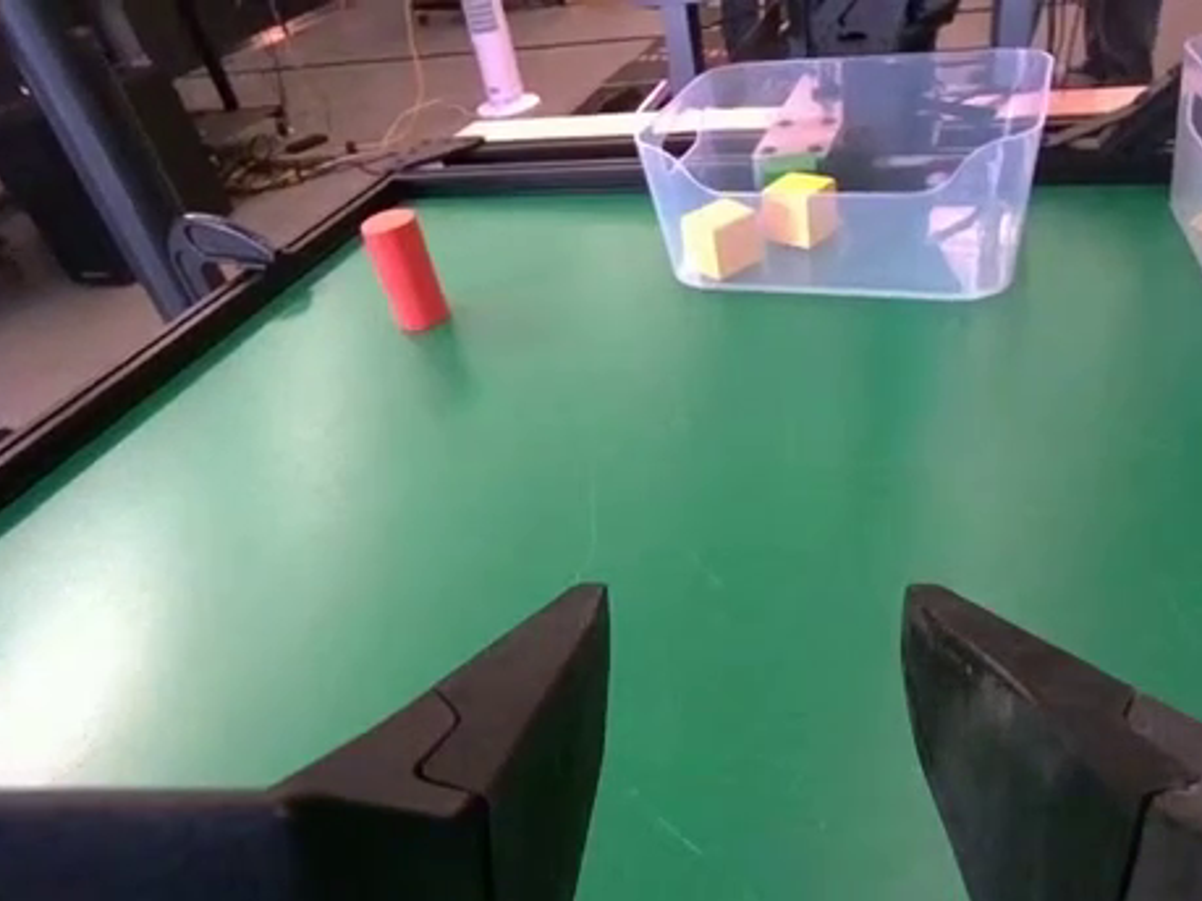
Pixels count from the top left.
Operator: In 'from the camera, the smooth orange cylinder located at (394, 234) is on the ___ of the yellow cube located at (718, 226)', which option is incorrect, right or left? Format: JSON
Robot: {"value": "right"}
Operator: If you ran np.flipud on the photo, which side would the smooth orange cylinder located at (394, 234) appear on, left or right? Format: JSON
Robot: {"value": "left"}
